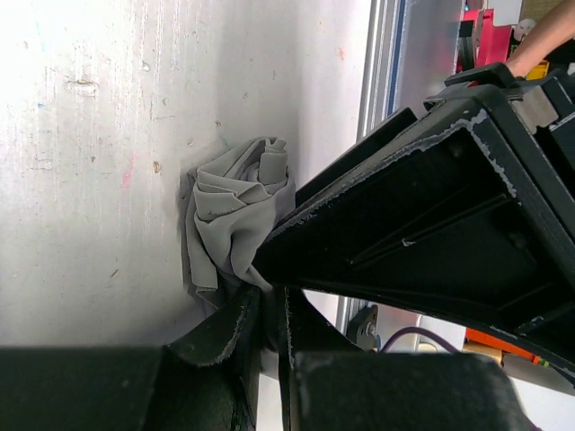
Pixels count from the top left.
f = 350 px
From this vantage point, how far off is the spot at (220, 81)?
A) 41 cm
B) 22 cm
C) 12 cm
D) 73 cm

C

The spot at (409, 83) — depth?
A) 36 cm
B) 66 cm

A

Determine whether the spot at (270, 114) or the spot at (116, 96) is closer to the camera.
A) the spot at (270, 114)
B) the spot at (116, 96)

B

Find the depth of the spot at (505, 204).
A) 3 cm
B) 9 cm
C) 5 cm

B

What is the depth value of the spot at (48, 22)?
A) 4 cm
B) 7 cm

B

